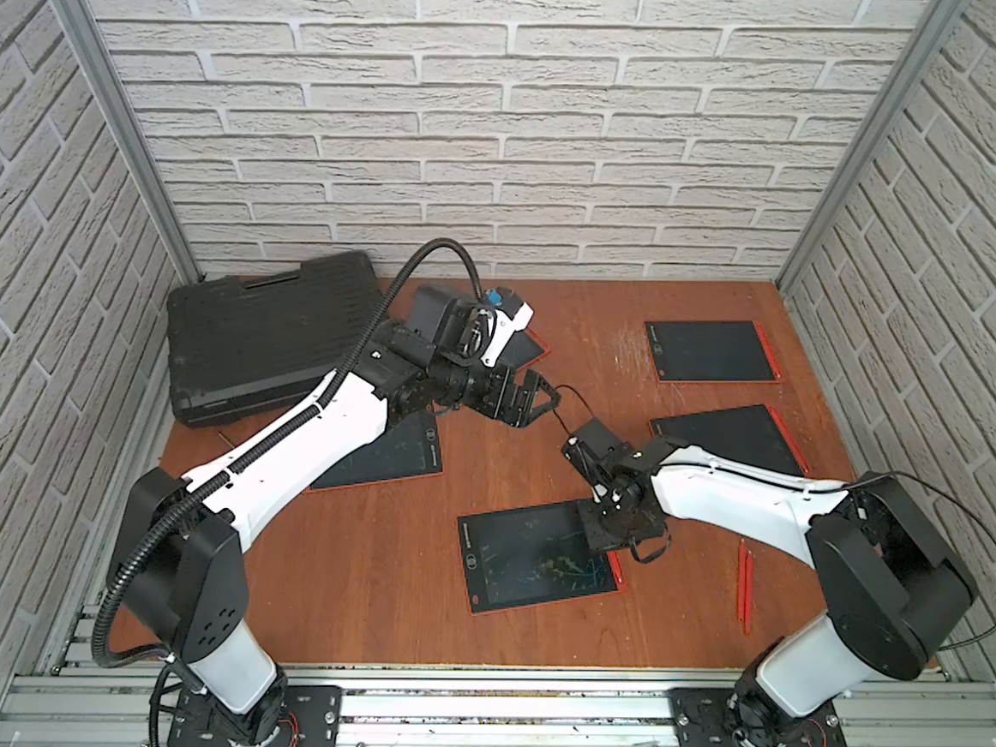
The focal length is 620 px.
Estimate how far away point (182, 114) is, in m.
1.003
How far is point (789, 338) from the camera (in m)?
1.159
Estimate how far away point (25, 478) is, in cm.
79.0
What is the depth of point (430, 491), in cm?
95.2
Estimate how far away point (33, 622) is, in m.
0.821
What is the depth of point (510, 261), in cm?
124.4
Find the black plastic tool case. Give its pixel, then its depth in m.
(255, 340), 1.064 m
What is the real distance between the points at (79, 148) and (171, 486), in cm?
67.2
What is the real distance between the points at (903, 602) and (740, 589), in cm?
44.2
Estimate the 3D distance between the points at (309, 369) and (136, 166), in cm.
44.9
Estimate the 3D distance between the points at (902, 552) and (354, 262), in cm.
91.6
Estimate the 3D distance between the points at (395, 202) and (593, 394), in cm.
49.6
